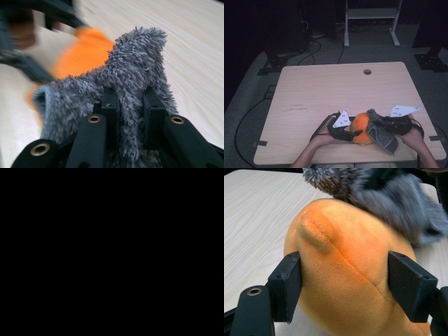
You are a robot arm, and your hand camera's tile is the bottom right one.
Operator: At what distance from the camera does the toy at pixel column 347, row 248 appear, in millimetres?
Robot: 84 mm.
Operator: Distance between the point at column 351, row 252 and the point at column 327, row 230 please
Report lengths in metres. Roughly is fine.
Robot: 0.02 m.
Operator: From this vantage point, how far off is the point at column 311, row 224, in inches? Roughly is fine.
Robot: 3 in.
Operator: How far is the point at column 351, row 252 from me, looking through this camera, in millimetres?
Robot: 84 mm.
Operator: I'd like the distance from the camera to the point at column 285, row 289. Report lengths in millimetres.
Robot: 67 mm.
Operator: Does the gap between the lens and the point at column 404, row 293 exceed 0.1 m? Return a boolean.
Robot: False
